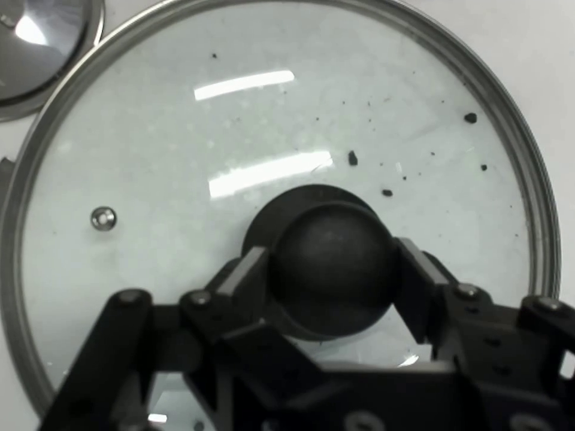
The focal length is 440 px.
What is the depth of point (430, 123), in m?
0.22
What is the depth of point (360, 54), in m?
0.22
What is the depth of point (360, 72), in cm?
22.1
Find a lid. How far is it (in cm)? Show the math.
Position in the image: (239, 100)
Endpoints: (1, 229), (518, 113)
Apparent size = √((518 - 1)² + (229 - 113)²) = 530 px
Real size ≈ 25.5 cm
Depth = focal length × real size / apparent size = 440 × 25.5 / 530 = 21.2 cm
